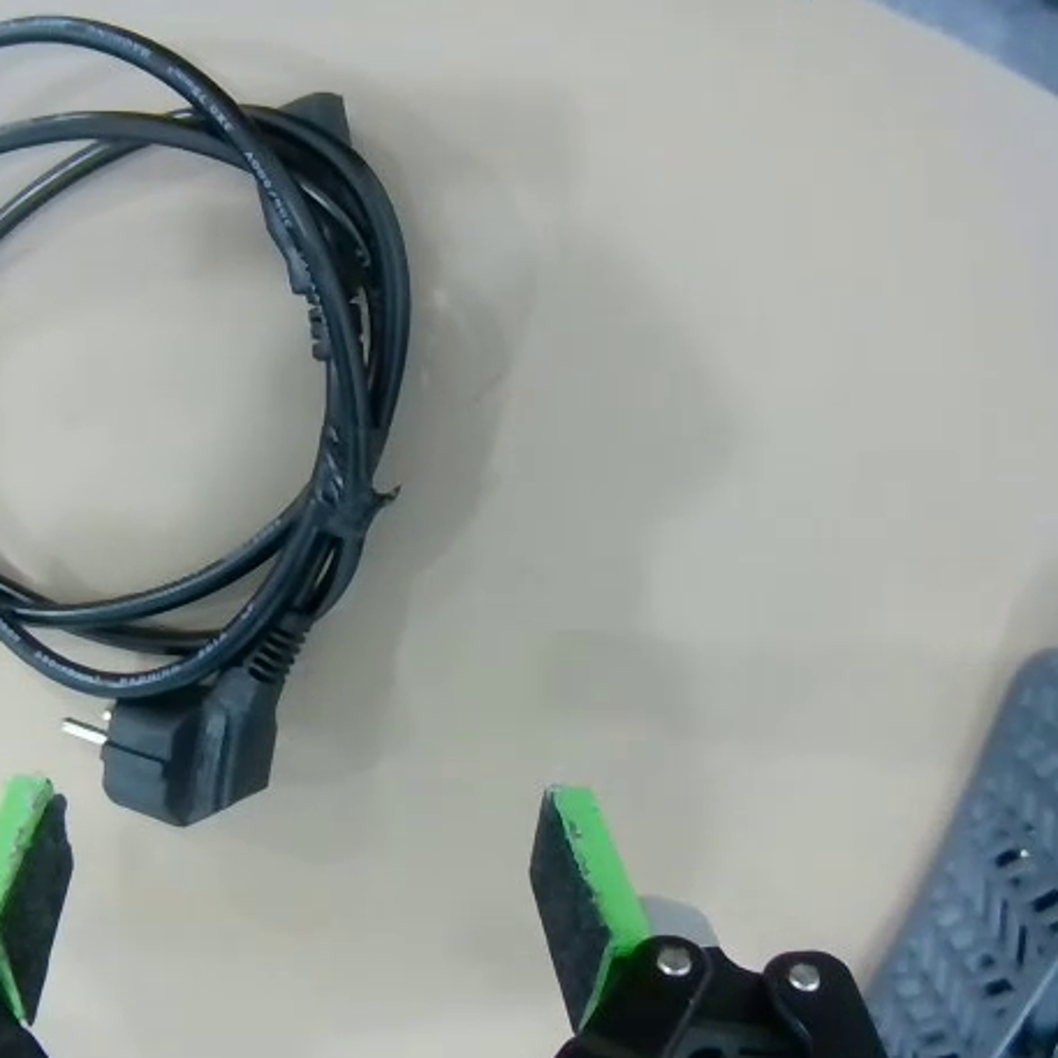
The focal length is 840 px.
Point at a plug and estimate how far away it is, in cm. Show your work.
Pixel: (188, 753)
Edges: (186, 691), (234, 801)
Apparent span = √((234 − 186)² + (801 − 691)²) = 120 px
Actual span ≈ 2.9 cm
Distance from the camera = focal length × actual span ÷ apparent span = 840 × 2.9 ÷ 120 = 20.3 cm
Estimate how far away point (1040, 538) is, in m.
0.216
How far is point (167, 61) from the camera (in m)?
0.145
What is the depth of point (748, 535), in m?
0.215
